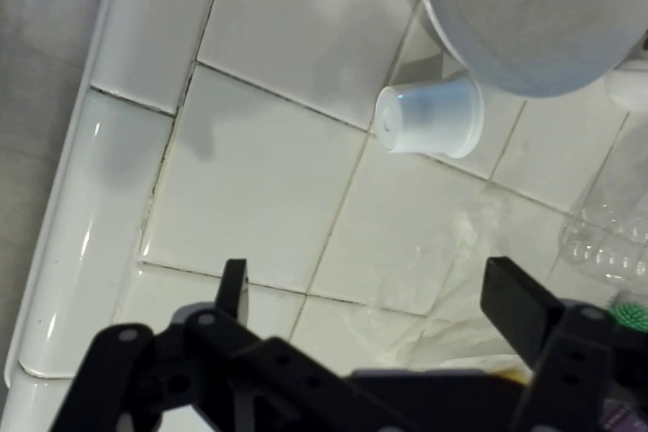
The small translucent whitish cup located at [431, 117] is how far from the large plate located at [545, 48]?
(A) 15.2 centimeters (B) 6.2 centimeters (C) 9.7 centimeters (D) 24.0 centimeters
C
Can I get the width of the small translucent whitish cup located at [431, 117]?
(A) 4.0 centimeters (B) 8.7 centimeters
A
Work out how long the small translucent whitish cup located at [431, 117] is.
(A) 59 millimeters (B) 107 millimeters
A
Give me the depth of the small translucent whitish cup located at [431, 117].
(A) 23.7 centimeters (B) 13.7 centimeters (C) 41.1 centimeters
A
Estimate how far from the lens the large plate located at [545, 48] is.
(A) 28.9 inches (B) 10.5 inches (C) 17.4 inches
B
